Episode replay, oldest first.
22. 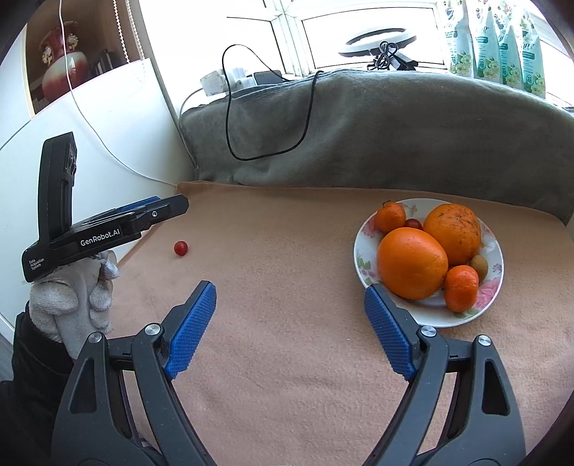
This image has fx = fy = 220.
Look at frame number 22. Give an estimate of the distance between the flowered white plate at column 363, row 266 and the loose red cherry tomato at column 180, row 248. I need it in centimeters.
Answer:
About 29.1 cm.
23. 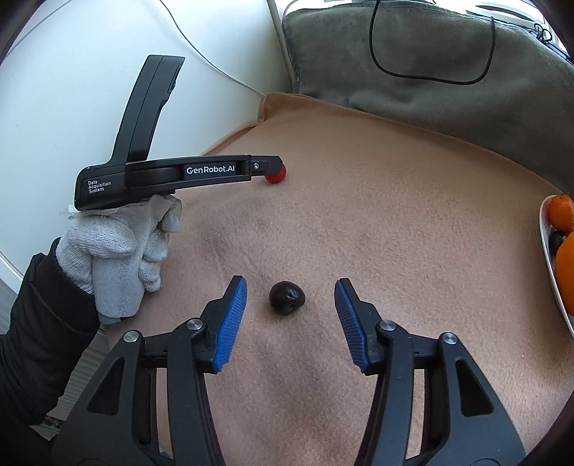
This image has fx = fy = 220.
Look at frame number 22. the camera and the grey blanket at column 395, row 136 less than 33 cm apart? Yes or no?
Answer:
Yes.
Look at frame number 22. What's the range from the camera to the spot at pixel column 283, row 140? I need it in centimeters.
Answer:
About 33.9 cm.
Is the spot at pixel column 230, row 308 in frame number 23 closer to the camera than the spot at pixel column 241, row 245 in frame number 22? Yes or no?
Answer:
Yes.
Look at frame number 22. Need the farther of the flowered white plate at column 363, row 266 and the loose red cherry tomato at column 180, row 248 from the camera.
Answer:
The loose red cherry tomato.
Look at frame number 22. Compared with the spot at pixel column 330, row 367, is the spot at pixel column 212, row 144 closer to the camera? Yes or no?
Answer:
No.
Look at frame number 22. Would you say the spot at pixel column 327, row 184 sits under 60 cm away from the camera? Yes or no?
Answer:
Yes.
